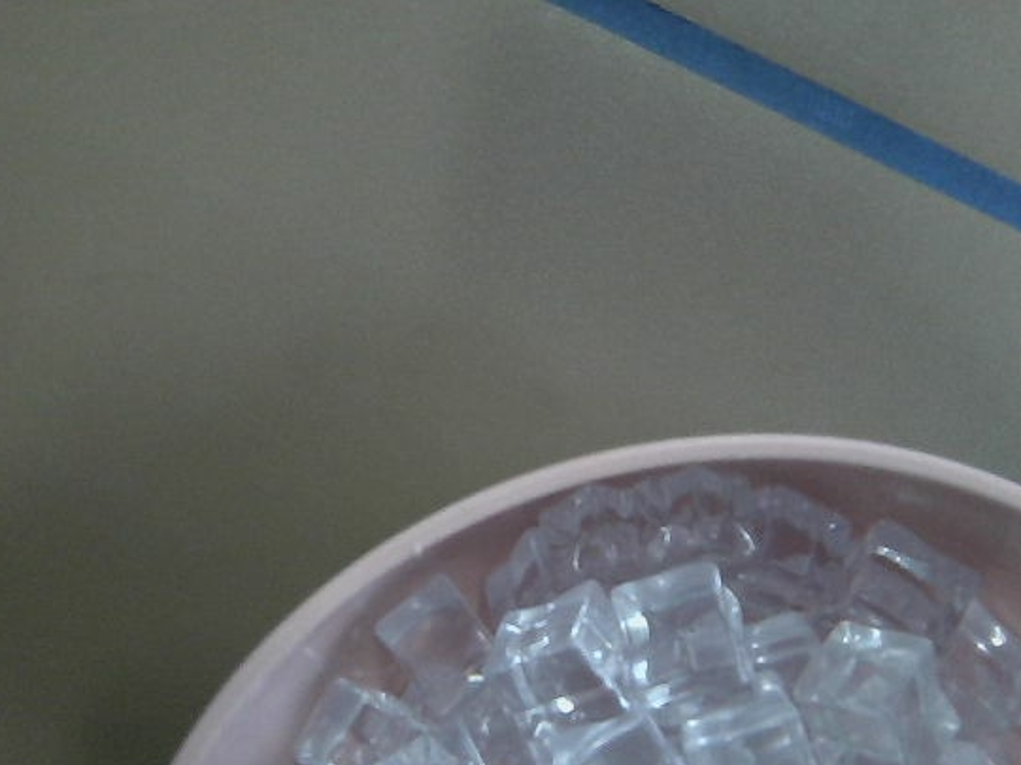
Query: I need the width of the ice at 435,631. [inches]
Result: The ice at 435,631 measures 0.7 inches across.
